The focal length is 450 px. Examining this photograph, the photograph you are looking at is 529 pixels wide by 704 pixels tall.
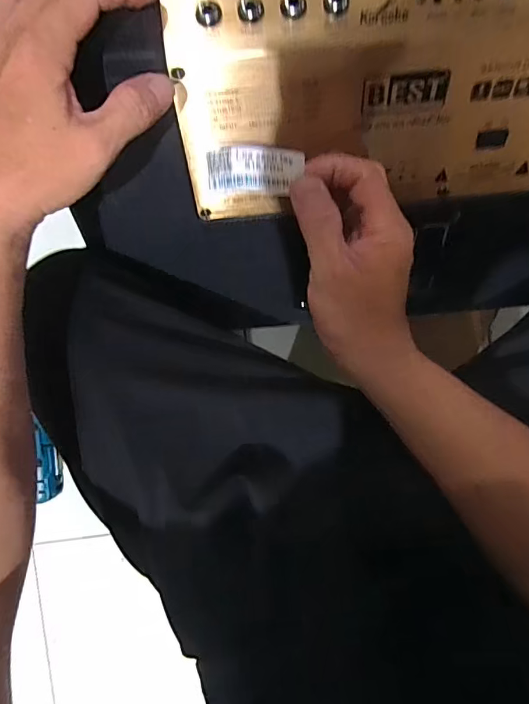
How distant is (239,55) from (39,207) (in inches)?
5.88

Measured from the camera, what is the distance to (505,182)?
13.68 inches

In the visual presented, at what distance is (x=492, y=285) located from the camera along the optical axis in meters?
0.40

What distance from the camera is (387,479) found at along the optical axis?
0.34 m

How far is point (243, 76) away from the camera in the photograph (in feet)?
0.92

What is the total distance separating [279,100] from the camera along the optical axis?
0.29 metres

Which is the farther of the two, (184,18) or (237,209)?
(237,209)

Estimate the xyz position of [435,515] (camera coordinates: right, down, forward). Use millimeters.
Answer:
(123, 118, 326)

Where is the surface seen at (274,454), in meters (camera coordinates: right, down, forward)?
(0.008, 0.080, 0.352)

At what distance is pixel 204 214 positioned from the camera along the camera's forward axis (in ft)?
1.17

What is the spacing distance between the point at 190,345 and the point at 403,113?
21.7 centimetres

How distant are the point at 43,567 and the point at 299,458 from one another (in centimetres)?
63.5

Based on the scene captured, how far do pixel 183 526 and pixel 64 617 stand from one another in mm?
639

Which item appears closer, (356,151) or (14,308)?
(14,308)

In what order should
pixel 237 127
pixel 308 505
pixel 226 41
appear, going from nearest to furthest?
pixel 226 41
pixel 237 127
pixel 308 505

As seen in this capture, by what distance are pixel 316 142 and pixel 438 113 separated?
0.08 meters

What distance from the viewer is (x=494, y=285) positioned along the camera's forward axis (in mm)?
399

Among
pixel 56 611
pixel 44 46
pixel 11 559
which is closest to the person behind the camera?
pixel 44 46

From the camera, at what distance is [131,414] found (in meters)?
0.32

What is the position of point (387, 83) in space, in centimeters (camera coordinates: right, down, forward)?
(7.8, -17.0, 28.6)

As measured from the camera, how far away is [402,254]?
0.26m

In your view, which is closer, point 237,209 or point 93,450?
point 93,450

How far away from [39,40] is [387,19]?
19.2cm
